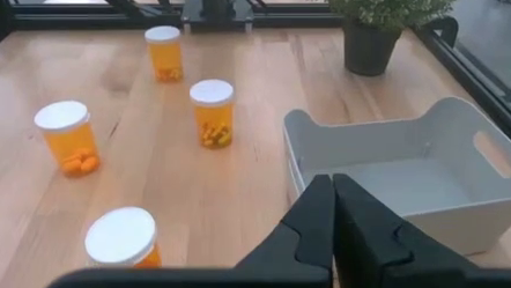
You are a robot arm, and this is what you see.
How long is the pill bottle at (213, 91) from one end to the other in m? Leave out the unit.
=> 0.075
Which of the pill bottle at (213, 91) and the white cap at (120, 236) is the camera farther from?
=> pill bottle
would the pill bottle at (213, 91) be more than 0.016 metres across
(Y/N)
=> Y
